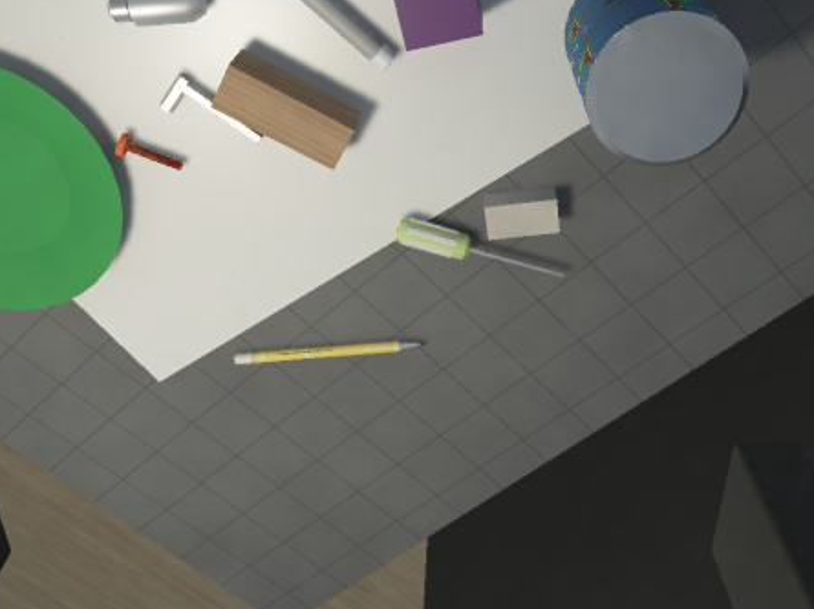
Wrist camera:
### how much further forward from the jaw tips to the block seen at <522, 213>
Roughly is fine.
38 centimeters

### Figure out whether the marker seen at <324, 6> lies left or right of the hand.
left

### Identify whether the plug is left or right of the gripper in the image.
left

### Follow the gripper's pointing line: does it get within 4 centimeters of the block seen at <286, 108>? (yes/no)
no

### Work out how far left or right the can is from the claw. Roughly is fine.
right: 11 centimeters

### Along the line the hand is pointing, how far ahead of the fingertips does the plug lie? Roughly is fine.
38 centimeters

